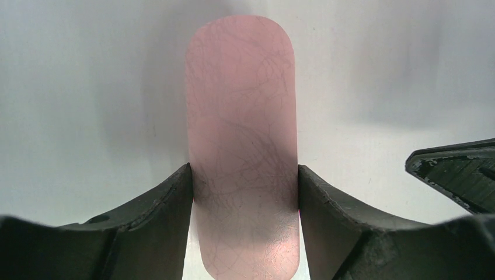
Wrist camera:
Say how far the tool tip is from the pink case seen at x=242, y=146. Answer: 2.6 cm
